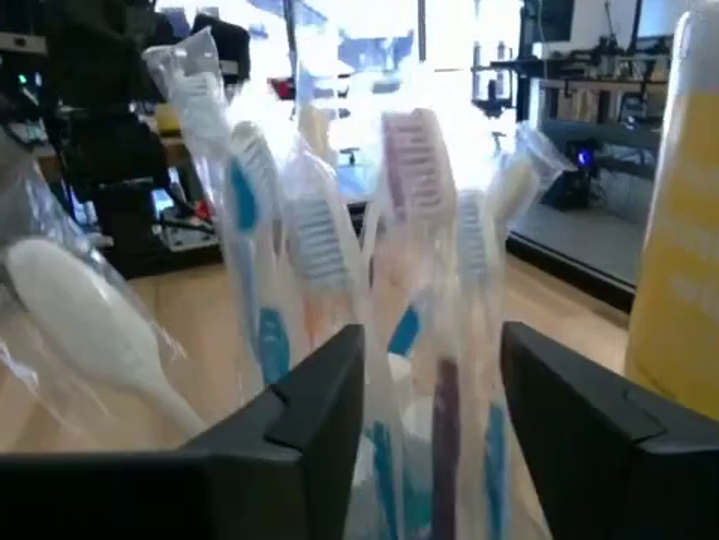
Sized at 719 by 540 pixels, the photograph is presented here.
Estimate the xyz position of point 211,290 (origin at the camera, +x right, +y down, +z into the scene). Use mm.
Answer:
(-141, 19, 481)

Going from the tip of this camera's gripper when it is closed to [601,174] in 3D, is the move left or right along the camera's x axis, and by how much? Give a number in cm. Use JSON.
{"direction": "right", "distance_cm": 163.0}

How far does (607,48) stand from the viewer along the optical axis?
3.301 m

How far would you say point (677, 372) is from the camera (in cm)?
16.6

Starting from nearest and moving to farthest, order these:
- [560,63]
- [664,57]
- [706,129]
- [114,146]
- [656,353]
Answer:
[706,129]
[656,353]
[114,146]
[664,57]
[560,63]

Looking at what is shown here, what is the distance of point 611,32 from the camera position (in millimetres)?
3397

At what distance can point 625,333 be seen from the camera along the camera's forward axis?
356 millimetres

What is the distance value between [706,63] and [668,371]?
0.341 ft

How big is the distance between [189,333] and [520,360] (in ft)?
1.183

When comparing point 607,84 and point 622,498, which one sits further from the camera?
point 607,84

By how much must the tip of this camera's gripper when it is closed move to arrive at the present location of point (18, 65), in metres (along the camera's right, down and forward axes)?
(-0.224, -0.141, 0.199)

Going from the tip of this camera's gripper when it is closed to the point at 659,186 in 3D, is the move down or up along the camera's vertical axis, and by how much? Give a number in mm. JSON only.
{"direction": "up", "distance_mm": 47}

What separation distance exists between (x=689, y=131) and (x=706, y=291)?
0.169 feet

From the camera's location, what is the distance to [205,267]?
53.2 centimetres

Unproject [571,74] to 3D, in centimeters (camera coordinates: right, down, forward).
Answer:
(154.4, -142.5, 342.6)

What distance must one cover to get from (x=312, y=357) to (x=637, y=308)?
158 mm

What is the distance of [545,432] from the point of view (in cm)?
8.2

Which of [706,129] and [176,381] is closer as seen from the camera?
[706,129]

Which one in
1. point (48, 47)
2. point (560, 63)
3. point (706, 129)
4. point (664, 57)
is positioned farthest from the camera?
point (560, 63)

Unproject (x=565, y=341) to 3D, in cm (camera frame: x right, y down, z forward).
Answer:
(15.4, 5.3, 35.5)

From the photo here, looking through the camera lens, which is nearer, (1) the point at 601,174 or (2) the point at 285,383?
(2) the point at 285,383

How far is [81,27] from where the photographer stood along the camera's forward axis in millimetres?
309

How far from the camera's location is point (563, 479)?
7.6 centimetres

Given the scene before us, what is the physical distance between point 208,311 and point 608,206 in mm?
3234

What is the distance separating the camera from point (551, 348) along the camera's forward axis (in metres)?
0.089

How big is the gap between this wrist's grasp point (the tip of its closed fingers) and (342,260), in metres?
0.045

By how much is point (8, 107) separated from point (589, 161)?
3.324 m
